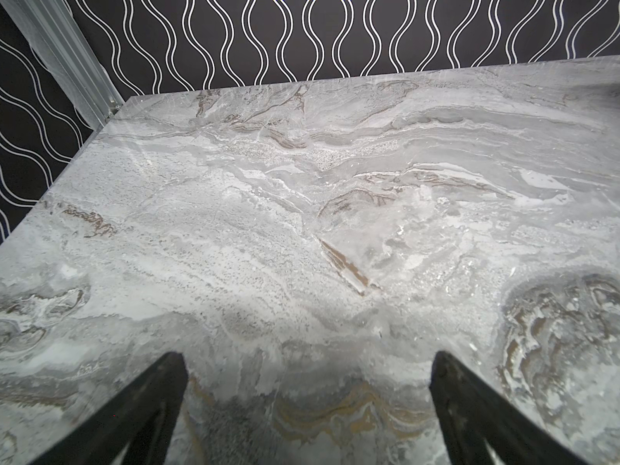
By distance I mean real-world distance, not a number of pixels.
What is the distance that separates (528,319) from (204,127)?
340 millimetres

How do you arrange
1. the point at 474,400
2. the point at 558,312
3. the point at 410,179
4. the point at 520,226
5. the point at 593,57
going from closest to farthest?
1. the point at 474,400
2. the point at 558,312
3. the point at 520,226
4. the point at 410,179
5. the point at 593,57

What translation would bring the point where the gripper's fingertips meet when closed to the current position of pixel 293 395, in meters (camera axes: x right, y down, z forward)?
(-0.008, 0.034, 0.043)

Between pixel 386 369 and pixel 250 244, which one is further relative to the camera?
pixel 250 244

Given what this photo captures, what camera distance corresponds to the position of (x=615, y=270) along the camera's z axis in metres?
0.17

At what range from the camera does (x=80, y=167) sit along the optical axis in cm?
27.5

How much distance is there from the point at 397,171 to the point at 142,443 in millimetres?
233

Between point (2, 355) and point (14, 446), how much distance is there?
5.7 cm

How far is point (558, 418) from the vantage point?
0.13m

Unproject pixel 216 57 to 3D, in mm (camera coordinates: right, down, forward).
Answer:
(-138, -241, 370)

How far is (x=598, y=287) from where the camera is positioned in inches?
6.40

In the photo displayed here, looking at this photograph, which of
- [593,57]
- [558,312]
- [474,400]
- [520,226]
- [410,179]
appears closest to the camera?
[474,400]

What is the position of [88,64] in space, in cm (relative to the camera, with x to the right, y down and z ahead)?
(-32.1, -22.8, 36.3)

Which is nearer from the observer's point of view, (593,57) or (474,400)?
(474,400)

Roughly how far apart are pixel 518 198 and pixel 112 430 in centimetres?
26.9

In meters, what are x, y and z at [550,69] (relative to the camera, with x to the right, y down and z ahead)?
(0.318, -0.201, 0.335)

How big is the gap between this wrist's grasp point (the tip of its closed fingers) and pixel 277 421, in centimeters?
5.8

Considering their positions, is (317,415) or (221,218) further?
(221,218)

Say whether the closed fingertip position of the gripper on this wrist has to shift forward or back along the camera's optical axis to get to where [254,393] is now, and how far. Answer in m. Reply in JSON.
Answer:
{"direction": "forward", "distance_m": 0.044}

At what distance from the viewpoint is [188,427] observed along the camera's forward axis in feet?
0.44

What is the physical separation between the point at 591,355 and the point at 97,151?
17.49 inches

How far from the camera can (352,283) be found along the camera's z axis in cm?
17.5

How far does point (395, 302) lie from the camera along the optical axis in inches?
6.53

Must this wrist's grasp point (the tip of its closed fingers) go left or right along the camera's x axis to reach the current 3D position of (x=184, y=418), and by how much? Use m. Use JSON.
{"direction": "left", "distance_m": 0.064}

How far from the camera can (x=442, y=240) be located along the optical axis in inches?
7.52

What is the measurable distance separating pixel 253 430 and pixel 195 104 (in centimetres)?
35.5

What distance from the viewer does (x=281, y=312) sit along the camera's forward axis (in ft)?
0.55
